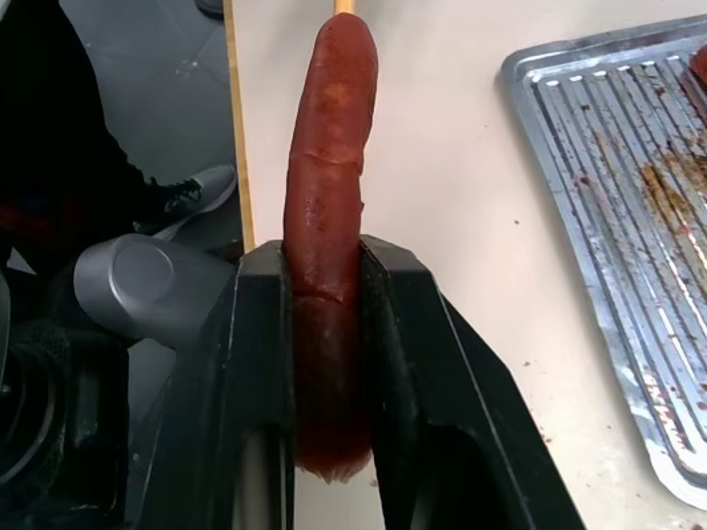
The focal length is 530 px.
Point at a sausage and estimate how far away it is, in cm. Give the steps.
Position in the image: (322, 213)
Edge pixels: (284, 245), (359, 247)
Span in pixels = sqrt((359 - 284)**2 + (247 - 245)**2) = 75 px
Real span ~ 1.2 cm
Depth = focal length * real span / span in pixels = 530 * 1.2 / 75 = 8.5 cm
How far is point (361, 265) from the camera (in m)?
0.087
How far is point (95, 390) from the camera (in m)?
0.346
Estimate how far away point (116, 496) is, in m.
0.329
